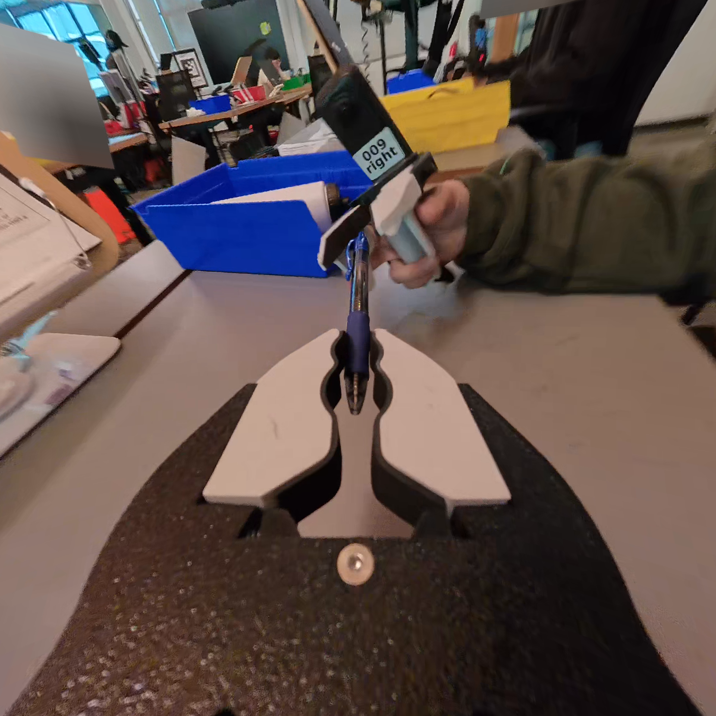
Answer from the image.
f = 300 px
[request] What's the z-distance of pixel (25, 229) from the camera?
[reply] Estimated at 267 mm.
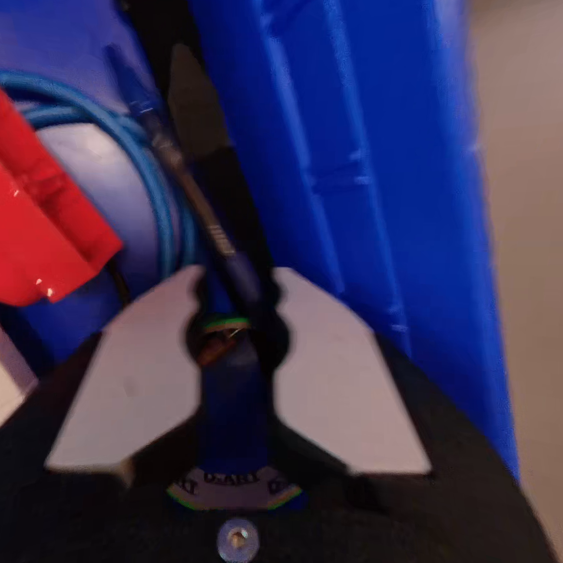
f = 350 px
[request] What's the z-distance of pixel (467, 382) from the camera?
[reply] Estimated at 101 mm.
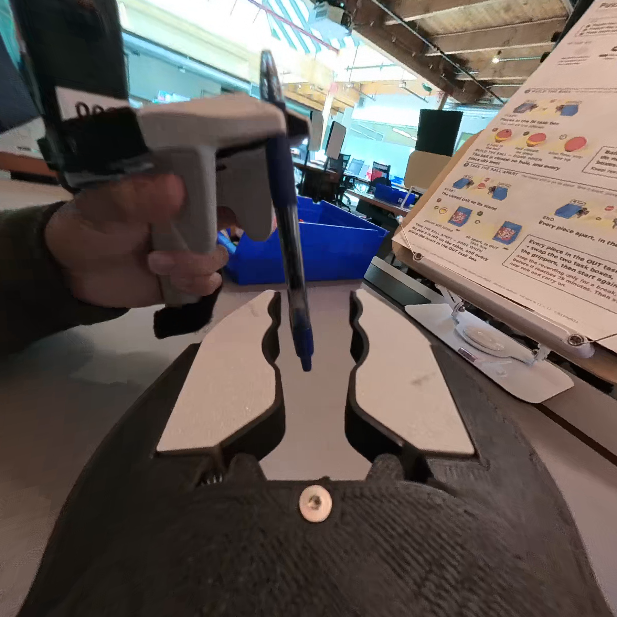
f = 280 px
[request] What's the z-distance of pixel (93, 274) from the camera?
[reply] Estimated at 175 mm.
